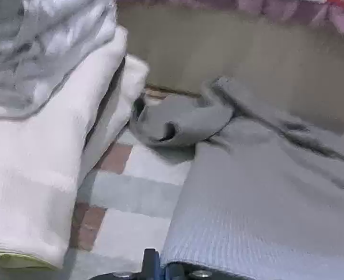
Q1. What is the distance between the camera and the spot at (18, 242)? [inches] Number only.
A1. 10.4

Q2. Can you tell how much farther the camera is from the spot at (158, 4) than from the spot at (29, 142)? [inches] Number only.
A2. 13.1

Q3. What's the camera's distance to the spot at (213, 108)? [inches] Number only.
A3. 23.0

Q4. Estimate how far from the lens the spot at (66, 20) is. [inches] Number only.
A4. 13.8

Q5. Is the spot at (205, 55) nearer to the point the photo was taken from than the spot at (55, 182)?
A5. Nope.

Q6. Report the point-to-point distance between the spot at (29, 142) and the spot at (55, 182). [inches] Number only.
A6. 1.9

